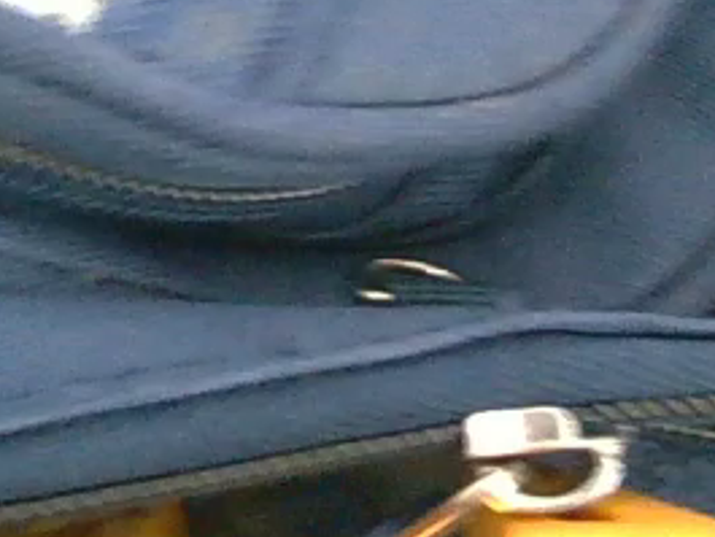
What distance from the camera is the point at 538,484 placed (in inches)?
3.27

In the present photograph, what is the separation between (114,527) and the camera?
8.0 cm

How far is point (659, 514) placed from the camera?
0.268ft

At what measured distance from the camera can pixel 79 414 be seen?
7.2cm

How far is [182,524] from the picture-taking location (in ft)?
0.299

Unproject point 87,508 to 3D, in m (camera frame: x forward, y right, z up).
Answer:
(0.074, -0.019, -0.016)

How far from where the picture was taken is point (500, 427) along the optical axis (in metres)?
0.078

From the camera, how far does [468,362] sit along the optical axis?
7.9 cm

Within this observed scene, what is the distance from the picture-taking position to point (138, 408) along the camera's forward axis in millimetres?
74

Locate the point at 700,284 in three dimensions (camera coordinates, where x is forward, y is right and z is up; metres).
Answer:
(0.112, 0.035, -0.001)

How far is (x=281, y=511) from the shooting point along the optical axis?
88mm

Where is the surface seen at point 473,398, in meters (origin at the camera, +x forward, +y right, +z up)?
(0.078, 0.008, -0.009)
